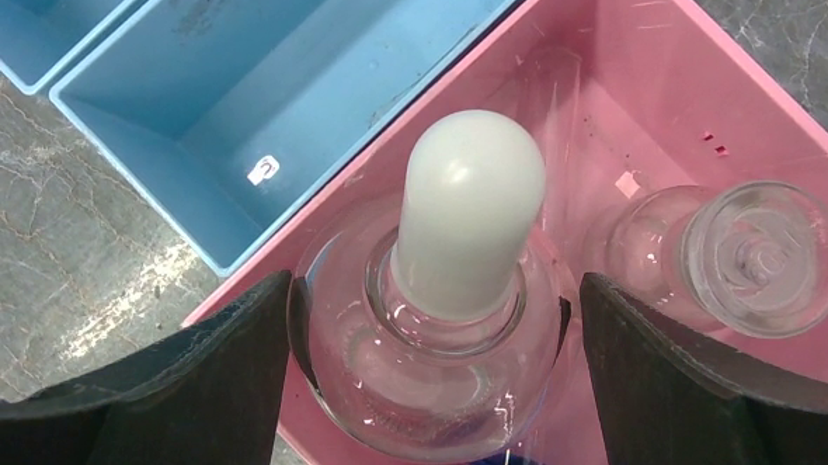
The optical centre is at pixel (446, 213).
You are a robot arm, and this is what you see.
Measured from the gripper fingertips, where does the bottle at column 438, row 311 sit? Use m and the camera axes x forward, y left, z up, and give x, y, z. (-0.037, 0.000, 0.001)
